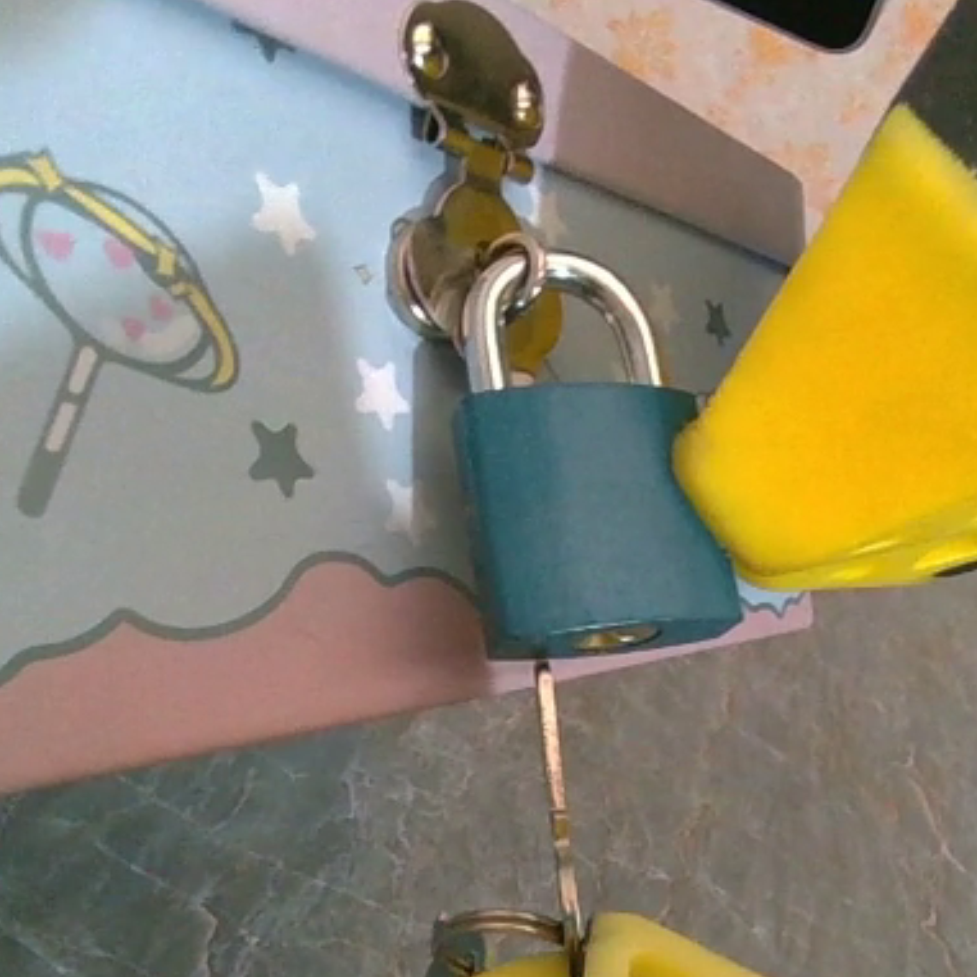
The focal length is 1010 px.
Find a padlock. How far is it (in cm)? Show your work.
Location: (596, 557)
Edge pixels: (459, 468), (674, 434)
Apparent span = √((674 - 459)² + (468 - 434)²) = 218 px
Actual span ≈ 2.1 cm
Depth = focal length · actual span / apparent span = 1010 · 2.1 / 218 = 9.7 cm
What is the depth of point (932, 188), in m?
0.082
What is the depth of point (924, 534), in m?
0.094
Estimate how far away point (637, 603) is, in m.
0.091
